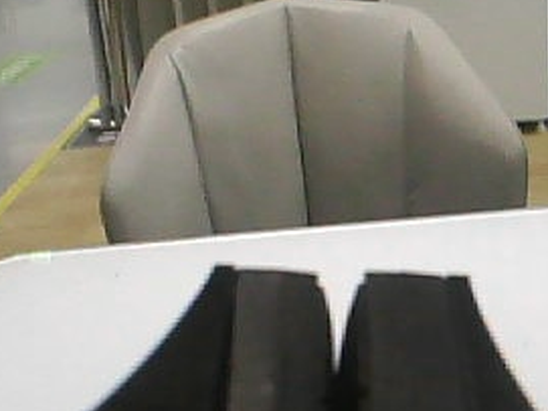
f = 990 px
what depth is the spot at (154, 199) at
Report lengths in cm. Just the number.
115.2
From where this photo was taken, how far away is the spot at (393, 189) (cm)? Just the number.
121.9
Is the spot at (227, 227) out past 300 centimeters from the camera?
no
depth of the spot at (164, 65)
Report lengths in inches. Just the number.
47.3
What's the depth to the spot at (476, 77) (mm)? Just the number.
1176
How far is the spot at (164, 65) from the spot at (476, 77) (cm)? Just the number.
37.7
